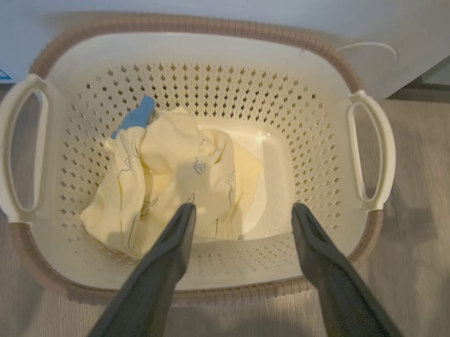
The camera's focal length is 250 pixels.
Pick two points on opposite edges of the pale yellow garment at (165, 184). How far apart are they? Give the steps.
Physical span ~ 17.7 cm
Opposite edges: (111, 166), (247, 213)
Span in the image = sqrt((247 - 111)**2 + (213 - 166)**2) = 144 px
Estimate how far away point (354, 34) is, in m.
0.24
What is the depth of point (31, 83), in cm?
18.2
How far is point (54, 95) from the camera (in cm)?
20.8
